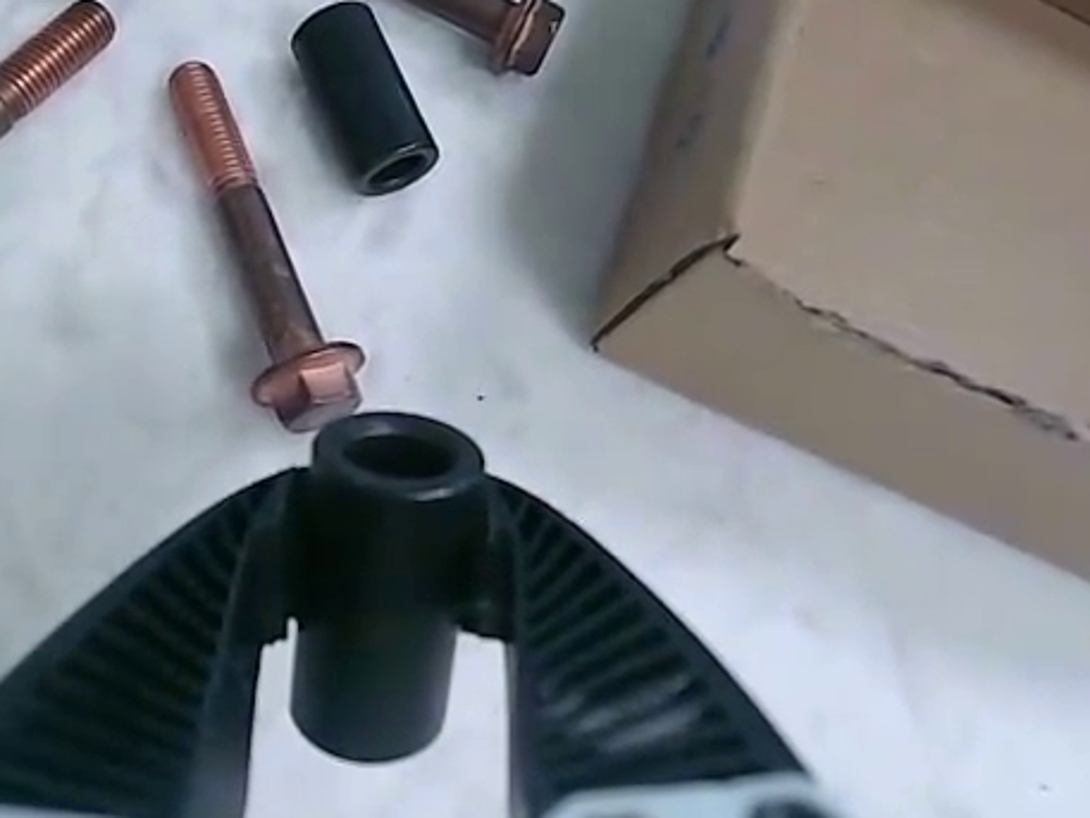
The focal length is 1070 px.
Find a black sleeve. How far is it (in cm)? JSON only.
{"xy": [373, 599], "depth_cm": 12.1}
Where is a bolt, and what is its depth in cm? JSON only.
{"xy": [265, 242], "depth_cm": 19.5}
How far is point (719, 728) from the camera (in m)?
0.088
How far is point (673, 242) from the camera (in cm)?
18.6
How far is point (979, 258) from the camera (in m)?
0.247
